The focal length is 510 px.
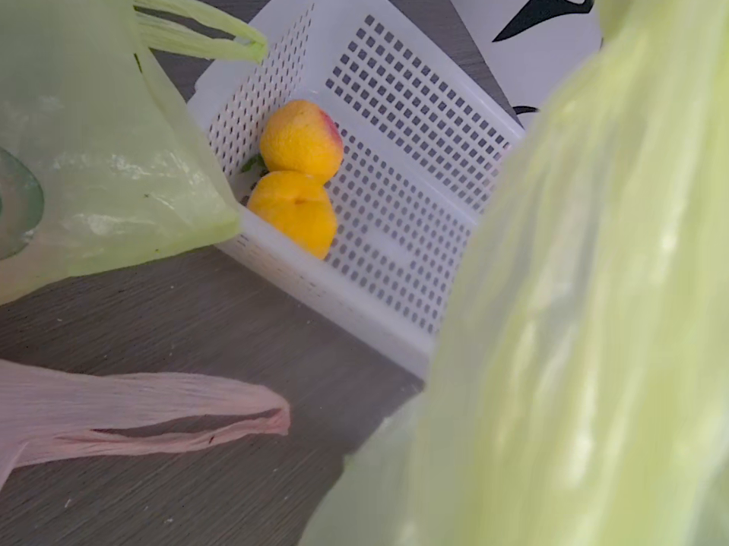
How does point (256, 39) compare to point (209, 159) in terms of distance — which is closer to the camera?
point (209, 159)

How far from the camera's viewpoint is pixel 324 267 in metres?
0.321

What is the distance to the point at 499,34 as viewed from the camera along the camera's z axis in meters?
0.746

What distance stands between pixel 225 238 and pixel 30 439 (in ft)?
0.463

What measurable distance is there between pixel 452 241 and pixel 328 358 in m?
0.197

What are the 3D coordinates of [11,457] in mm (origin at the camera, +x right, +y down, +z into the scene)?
(-169, 86, 277)

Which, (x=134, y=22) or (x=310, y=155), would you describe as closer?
(x=134, y=22)

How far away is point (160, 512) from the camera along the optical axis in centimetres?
32.5

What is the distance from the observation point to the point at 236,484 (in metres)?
0.350

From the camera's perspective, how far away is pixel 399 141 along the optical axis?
521mm

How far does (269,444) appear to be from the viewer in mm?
370

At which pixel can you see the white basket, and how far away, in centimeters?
(409, 96), 49.3 centimeters

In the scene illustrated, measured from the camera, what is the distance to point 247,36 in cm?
31.0

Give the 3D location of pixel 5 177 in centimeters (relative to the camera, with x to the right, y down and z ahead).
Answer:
(-11.8, -2.9, 19.5)

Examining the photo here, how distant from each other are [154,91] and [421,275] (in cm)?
31.1

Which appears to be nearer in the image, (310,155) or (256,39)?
(256,39)

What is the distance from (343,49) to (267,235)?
24.2 centimetres

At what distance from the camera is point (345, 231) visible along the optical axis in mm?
470
